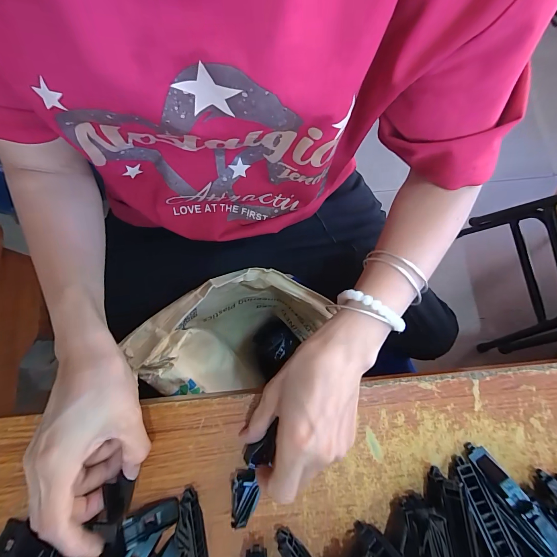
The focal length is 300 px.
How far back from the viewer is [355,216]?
0.419 m

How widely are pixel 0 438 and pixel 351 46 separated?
397 millimetres

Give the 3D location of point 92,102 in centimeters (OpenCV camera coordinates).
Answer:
(-11.4, -10.8, 18.1)

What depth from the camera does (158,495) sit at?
0.246 m

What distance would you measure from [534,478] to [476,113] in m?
0.296

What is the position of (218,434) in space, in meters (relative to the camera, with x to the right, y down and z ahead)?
(-0.052, 0.136, 0.257)

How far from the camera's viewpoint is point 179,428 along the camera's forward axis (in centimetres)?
25.8

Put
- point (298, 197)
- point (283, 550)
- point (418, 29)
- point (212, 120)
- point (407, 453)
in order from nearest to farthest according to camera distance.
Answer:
1. point (418, 29)
2. point (212, 120)
3. point (283, 550)
4. point (407, 453)
5. point (298, 197)

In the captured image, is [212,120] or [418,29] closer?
[418,29]

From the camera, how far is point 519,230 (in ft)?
2.233

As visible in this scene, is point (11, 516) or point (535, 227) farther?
point (535, 227)

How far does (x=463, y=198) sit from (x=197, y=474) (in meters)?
0.325

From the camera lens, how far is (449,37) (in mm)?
167

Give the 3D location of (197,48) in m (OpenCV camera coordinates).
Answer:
(-0.043, -0.122, 0.157)

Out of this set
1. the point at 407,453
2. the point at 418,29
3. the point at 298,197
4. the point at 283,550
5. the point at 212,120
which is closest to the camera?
the point at 418,29

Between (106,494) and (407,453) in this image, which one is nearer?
(106,494)

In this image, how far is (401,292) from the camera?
24.4 cm

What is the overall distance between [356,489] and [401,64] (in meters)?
0.318

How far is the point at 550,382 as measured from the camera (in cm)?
26.5

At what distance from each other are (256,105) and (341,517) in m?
0.319

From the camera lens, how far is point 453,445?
25.6cm

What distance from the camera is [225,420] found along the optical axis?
0.259 meters

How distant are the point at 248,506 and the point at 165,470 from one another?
0.077 metres
